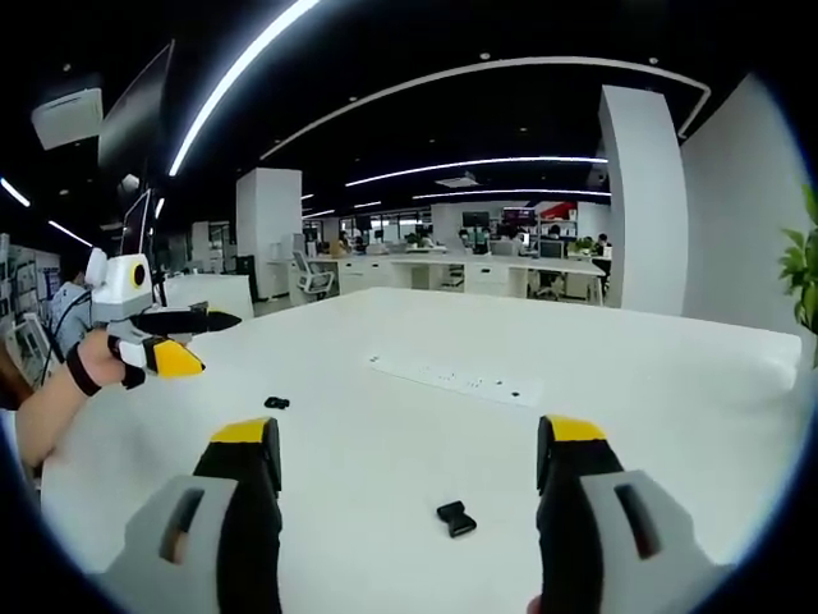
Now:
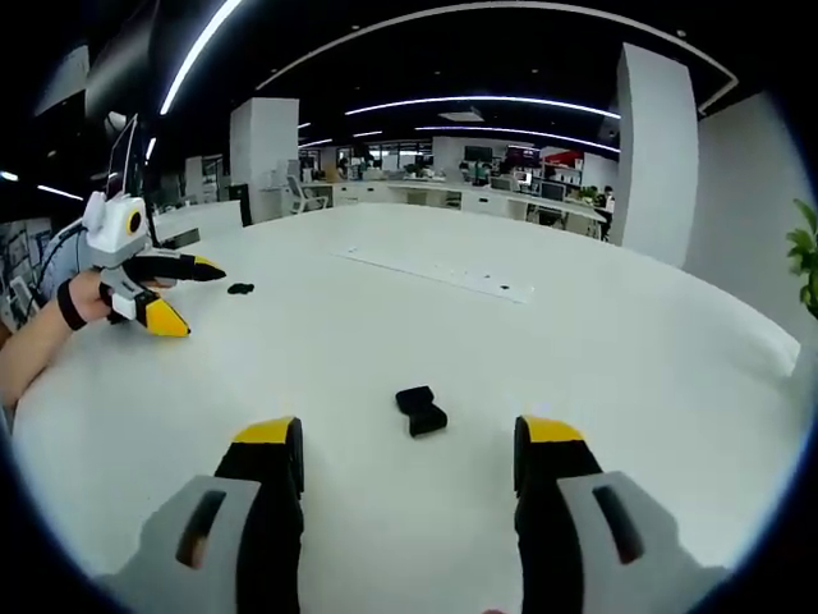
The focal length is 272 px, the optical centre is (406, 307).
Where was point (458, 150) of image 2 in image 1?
[456, 216]
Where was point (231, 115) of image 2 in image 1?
[237, 184]
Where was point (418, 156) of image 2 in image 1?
[418, 225]
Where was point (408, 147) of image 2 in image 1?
[408, 216]
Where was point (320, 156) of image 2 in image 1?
[323, 227]
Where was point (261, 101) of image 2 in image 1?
[265, 172]
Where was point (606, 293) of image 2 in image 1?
[609, 375]
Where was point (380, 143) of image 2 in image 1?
[380, 213]
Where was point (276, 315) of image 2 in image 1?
[315, 435]
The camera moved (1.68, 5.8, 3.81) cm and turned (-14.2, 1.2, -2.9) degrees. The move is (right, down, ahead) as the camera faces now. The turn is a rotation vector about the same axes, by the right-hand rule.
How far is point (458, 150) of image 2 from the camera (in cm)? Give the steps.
In image 1: (456, 216)
Lens distortion: too large to triangulate
Estimated depth ≈ 431.3 cm
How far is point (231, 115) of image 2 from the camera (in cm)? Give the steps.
In image 1: (237, 184)
Lens distortion: too large to triangulate
Estimated depth ≈ 310.7 cm
